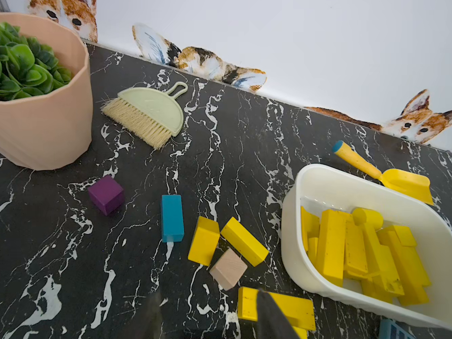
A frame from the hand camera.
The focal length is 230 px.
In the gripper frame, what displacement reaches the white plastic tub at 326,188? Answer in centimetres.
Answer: It's 17.9 cm right, 8.6 cm down and 24.1 cm forward in the gripper's frame.
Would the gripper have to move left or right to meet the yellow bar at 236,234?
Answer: The answer is right.
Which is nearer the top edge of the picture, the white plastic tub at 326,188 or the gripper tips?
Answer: The white plastic tub at 326,188 is nearer the top of the picture than the gripper tips.
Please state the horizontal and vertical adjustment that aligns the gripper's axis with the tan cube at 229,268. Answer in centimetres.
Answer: The alignment correction needed for the tan cube at 229,268 in gripper coordinates is 2.2 cm right and 11.5 cm down.
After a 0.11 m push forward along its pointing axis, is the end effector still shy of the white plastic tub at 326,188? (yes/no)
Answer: yes
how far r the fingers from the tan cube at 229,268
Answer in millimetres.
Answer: approx 170 mm
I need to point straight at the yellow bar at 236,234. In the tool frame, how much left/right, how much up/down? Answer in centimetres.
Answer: The alignment correction needed for the yellow bar at 236,234 in the end effector's frame is 3.3 cm right and 10.1 cm down.
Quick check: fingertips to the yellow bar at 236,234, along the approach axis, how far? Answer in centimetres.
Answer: I'd say 16.1 cm.
